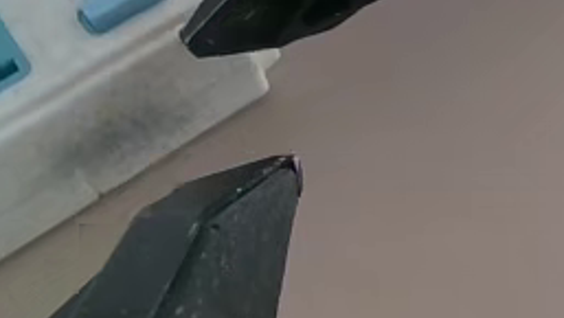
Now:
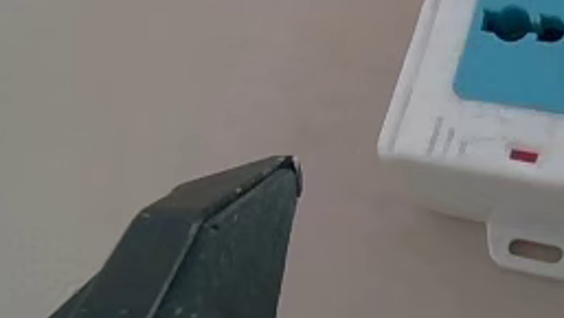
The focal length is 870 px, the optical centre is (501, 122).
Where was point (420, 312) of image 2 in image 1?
out of view
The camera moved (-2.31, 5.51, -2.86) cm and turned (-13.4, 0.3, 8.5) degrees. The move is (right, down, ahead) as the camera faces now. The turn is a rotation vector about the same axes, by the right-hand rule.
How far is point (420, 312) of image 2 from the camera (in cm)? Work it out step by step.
In image 1: out of view, so can't triangulate
Depth ≈ 18.3 cm
